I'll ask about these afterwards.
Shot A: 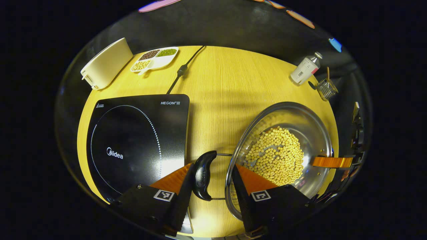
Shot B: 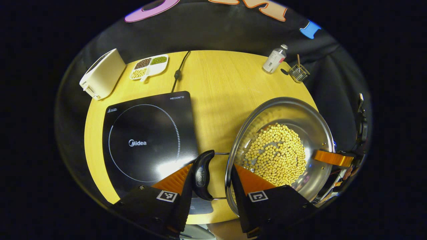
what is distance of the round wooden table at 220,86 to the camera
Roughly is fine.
25 cm or so.
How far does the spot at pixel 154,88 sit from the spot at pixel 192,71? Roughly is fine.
I'd say 11 cm.
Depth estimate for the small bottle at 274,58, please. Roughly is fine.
The small bottle at 274,58 sits about 25 cm away.
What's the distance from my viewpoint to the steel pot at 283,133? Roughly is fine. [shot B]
The camera is 20 cm from the steel pot at 283,133.
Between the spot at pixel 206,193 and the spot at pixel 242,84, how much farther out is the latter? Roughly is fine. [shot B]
Depth difference is 16 cm.
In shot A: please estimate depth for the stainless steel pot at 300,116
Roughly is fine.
It's about 17 cm away.
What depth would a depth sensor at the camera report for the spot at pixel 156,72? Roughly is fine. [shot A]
The camera is 23 cm from the spot at pixel 156,72.
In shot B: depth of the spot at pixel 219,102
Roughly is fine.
The depth is 24 cm.
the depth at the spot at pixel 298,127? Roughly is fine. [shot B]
20 cm.
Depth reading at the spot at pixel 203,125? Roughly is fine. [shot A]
It's about 20 cm away.
